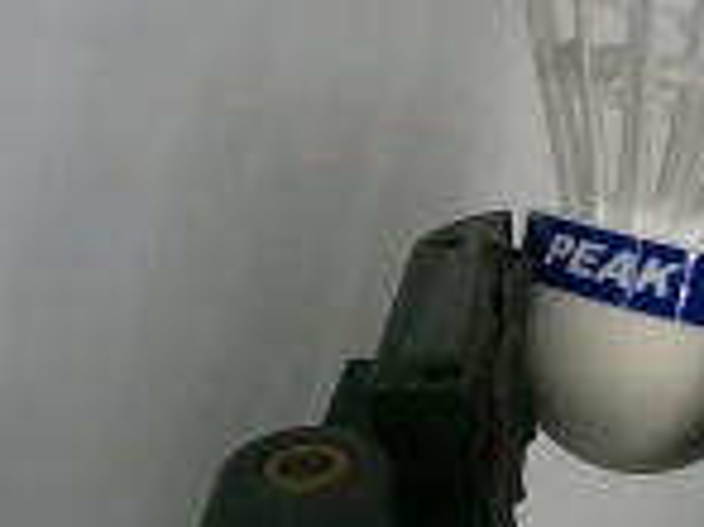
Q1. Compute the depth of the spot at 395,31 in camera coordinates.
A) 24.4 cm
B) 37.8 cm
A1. A) 24.4 cm

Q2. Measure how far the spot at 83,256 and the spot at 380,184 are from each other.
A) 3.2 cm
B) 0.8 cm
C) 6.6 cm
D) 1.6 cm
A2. C) 6.6 cm

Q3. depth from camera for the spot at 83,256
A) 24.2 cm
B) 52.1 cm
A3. A) 24.2 cm

